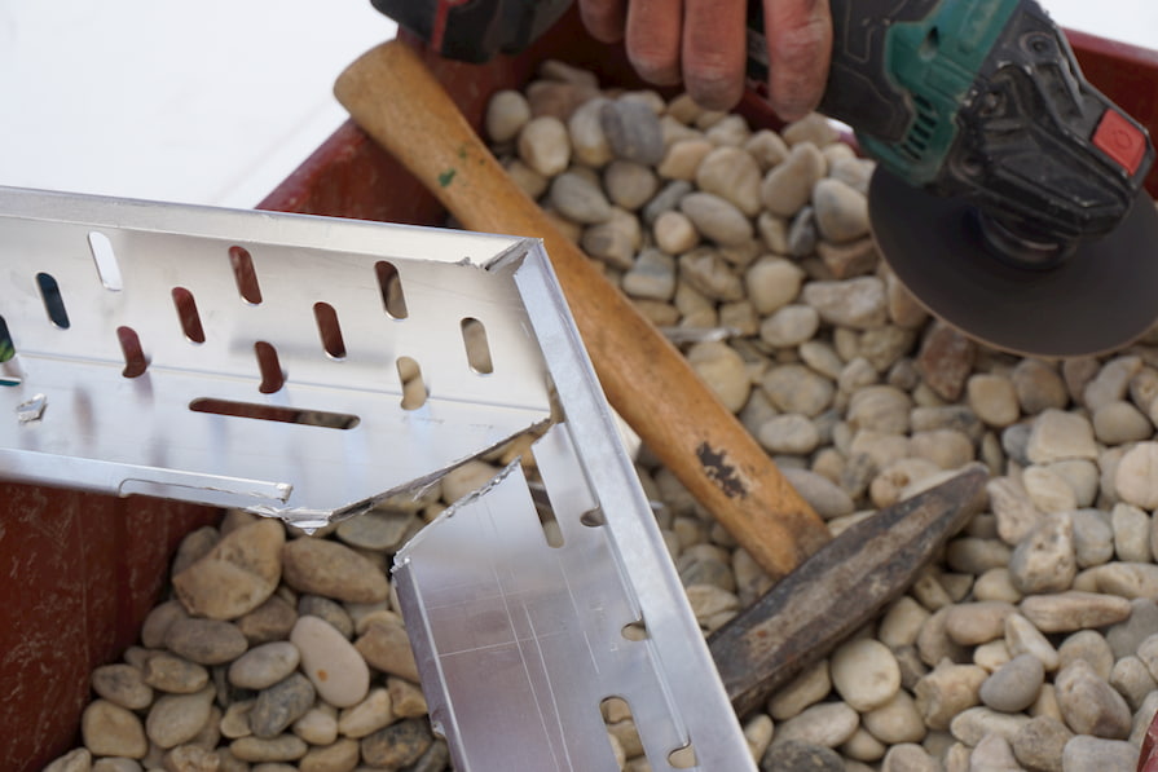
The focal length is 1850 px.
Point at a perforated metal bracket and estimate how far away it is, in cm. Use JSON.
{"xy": [560, 599], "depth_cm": 55.0}
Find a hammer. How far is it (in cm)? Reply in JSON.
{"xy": [672, 404], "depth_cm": 71.4}
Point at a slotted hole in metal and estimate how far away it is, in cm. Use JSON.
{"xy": [276, 413], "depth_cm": 69.4}
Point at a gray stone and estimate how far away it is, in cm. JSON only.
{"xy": [233, 572], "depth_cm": 68.3}
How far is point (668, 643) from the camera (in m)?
0.510
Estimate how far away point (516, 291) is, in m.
0.581
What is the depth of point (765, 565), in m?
0.704
